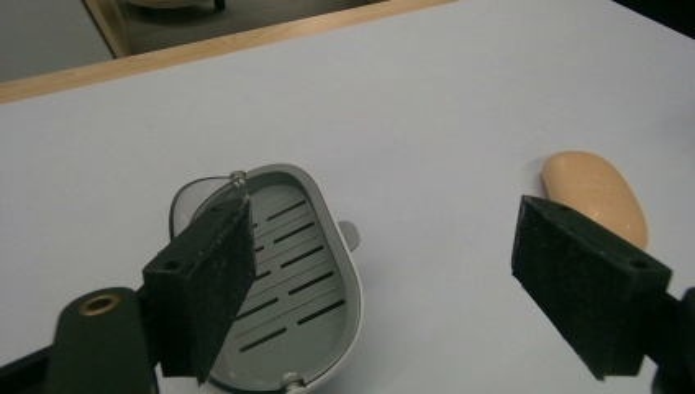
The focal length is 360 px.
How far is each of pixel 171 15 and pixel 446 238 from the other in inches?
73.20

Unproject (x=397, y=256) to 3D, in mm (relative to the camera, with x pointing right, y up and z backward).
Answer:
(33, -40, -238)

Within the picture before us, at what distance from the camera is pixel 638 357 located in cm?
6.6

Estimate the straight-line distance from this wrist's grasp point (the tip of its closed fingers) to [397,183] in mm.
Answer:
167

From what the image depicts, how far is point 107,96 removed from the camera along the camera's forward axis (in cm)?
33.7

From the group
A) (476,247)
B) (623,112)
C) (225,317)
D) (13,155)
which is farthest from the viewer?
(623,112)

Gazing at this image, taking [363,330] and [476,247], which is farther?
[476,247]

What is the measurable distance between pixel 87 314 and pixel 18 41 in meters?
1.462

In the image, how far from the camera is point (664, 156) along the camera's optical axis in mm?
300

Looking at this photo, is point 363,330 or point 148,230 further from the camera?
point 148,230

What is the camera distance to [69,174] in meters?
0.277

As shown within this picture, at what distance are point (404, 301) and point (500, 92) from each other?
0.242 metres

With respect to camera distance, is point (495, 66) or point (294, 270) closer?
point (294, 270)

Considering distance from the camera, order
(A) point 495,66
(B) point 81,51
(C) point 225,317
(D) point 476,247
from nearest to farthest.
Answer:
(C) point 225,317 < (D) point 476,247 < (A) point 495,66 < (B) point 81,51

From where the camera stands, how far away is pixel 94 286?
22.2 centimetres

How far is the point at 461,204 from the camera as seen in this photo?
265mm

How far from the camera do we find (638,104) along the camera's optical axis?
1.127ft

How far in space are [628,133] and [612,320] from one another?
332 mm

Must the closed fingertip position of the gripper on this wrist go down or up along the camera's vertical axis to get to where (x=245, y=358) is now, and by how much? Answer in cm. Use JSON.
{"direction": "down", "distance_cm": 7.0}

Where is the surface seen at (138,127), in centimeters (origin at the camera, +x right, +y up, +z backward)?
(-18.4, 6.2, -31.1)

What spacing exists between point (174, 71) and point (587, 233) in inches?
15.46

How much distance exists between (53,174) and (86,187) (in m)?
0.034

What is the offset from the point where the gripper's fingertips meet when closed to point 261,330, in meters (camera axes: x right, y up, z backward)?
(-0.053, -0.059, -0.064)

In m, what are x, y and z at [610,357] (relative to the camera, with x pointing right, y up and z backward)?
(0.050, -0.030, -0.067)

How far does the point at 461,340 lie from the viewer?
0.205 metres

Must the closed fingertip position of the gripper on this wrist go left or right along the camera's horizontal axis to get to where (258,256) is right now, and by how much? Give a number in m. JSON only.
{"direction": "left", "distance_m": 0.060}

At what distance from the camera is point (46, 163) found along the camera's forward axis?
0.932 ft
